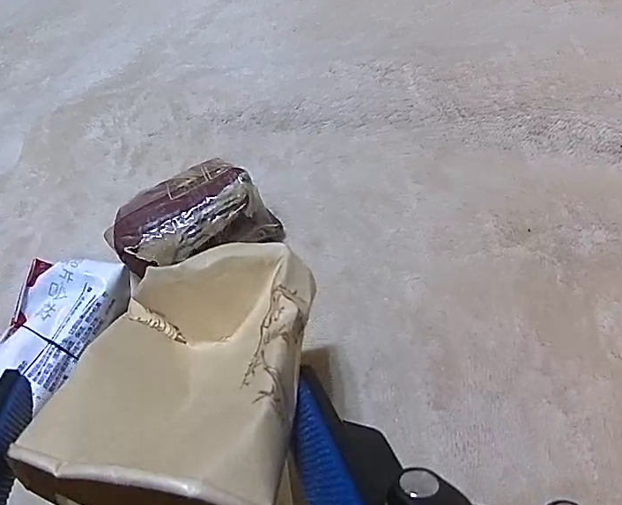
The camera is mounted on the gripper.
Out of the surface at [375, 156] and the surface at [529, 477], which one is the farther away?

the surface at [375, 156]

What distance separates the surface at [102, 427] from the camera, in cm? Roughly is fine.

approximately 9 cm

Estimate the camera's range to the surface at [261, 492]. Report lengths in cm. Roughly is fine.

approximately 8 cm

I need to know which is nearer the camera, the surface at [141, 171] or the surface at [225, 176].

the surface at [225, 176]

